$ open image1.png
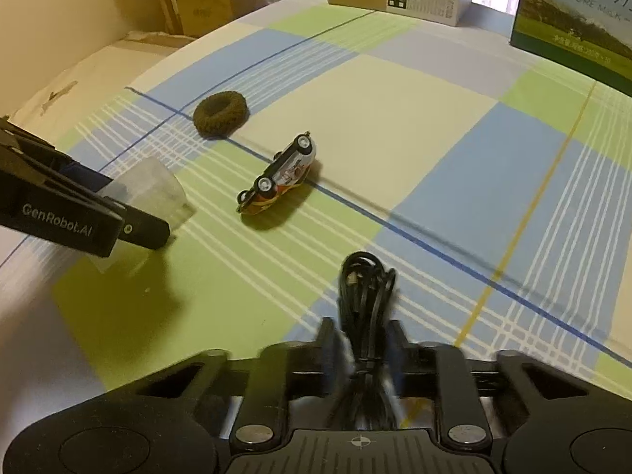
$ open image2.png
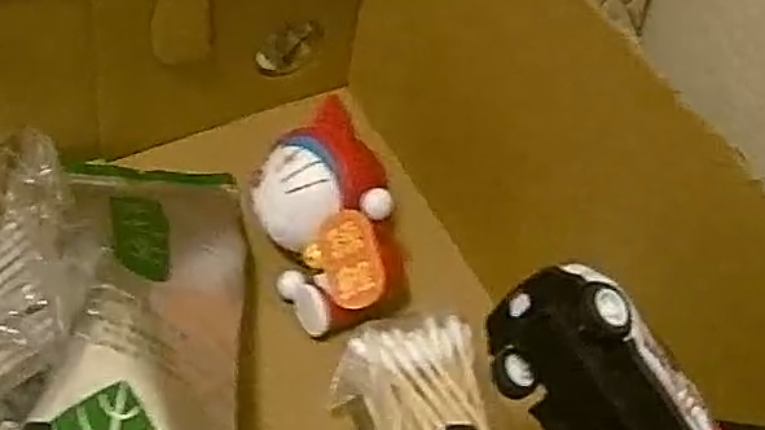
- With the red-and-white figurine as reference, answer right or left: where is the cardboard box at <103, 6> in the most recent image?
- left
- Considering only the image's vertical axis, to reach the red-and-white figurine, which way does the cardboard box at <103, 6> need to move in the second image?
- down
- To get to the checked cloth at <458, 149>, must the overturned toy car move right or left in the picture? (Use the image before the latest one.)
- right
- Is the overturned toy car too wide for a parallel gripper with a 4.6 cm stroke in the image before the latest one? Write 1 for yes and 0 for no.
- 0
